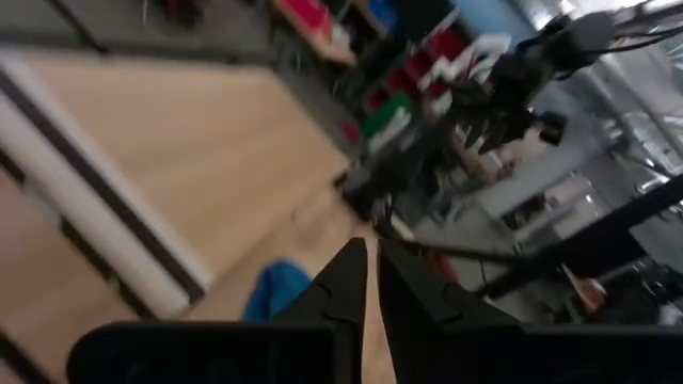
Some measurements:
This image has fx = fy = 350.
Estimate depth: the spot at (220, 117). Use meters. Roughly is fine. The camera's distance to the spot at (220, 117) comes out to 0.35 metres.
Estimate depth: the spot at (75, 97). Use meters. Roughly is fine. The camera's distance to the spot at (75, 97) comes out to 0.23 metres.
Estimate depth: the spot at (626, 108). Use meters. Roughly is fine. The camera's distance to the spot at (626, 108) comes out to 3.72 metres.
